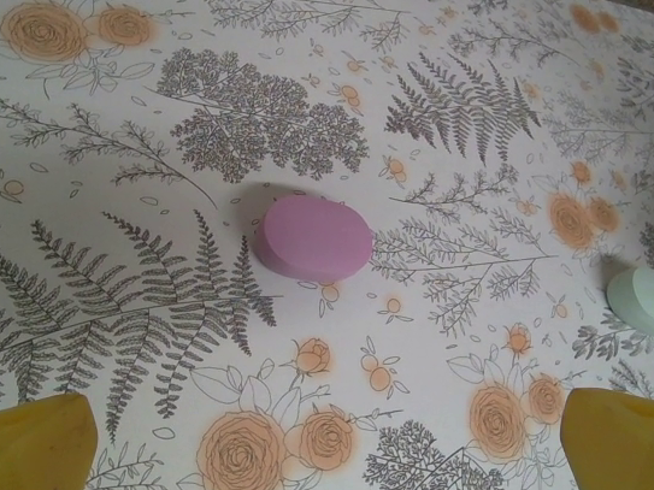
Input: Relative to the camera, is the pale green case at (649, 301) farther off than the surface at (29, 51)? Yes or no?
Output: yes
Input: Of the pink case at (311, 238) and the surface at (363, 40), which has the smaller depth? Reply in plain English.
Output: The nearer one is the pink case at (311, 238).
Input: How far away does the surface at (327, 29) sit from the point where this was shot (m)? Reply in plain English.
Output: 0.330 meters.
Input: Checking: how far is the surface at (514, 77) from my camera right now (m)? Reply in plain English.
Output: Maybe 0.400 meters.
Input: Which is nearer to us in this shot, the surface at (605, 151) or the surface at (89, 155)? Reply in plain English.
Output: The surface at (89, 155) is closer.
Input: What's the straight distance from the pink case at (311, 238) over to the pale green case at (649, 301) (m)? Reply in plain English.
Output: Around 0.248 meters, point to point.
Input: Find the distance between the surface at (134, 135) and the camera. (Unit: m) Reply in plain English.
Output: It's roughly 0.243 meters from the lens.
